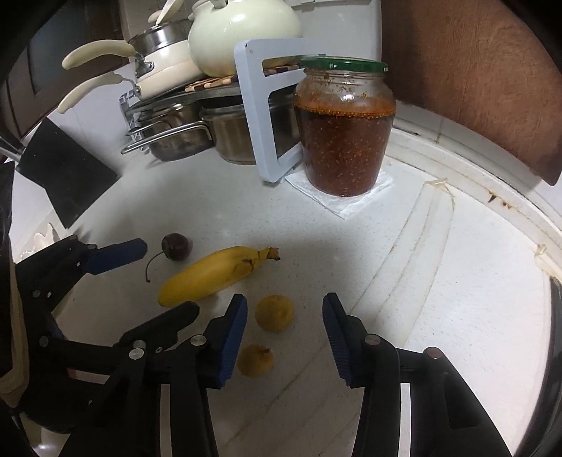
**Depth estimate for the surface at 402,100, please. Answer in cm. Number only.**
19.7

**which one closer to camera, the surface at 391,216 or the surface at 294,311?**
surface at 294,311

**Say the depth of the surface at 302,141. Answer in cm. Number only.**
20.8

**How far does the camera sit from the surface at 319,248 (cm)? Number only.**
19.2

